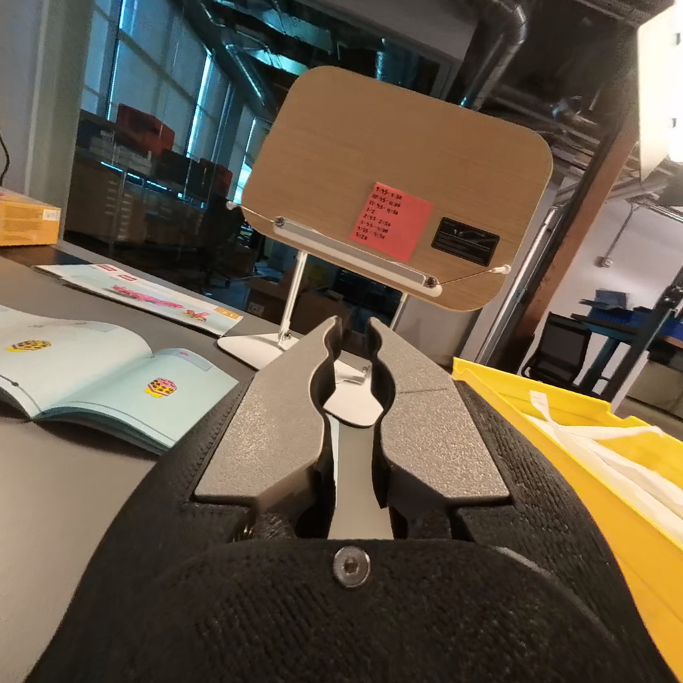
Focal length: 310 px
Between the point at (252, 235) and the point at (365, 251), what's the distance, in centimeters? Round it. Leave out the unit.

506

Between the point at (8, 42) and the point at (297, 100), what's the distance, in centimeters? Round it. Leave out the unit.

351

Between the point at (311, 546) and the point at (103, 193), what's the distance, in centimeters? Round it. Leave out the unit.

412

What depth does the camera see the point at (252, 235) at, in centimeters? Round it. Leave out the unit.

499

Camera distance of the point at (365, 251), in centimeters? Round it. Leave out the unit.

38

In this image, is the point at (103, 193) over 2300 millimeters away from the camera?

yes

